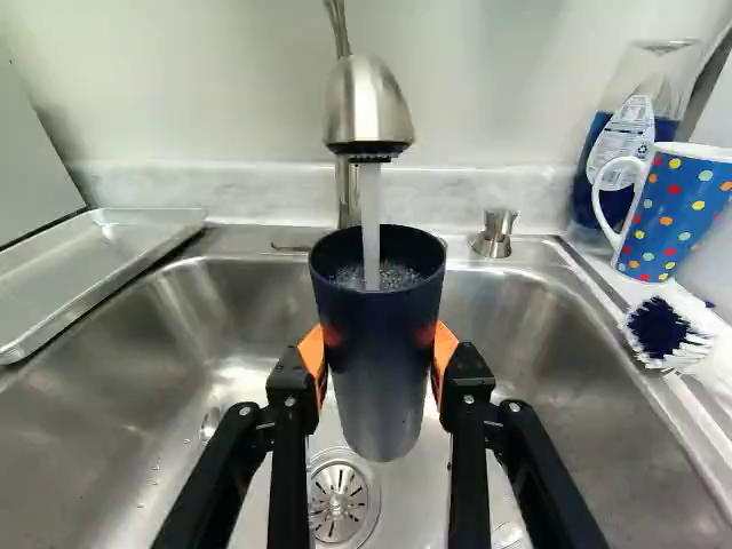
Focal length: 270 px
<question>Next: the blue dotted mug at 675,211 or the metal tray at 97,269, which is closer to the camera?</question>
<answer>blue dotted mug</answer>
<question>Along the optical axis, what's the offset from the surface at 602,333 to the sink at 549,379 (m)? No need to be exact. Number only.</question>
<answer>0.06</answer>
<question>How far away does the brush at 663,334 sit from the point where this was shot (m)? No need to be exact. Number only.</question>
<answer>0.21</answer>
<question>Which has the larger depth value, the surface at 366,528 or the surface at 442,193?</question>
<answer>surface at 442,193</answer>
